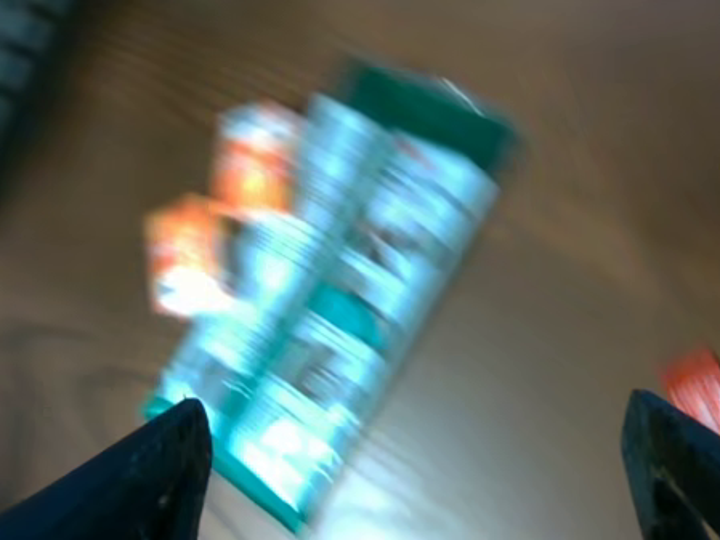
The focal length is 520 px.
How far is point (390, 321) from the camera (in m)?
0.328
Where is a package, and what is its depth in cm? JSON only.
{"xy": [252, 183], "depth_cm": 34.8}
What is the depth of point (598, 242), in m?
0.316
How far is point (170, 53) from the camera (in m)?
0.433
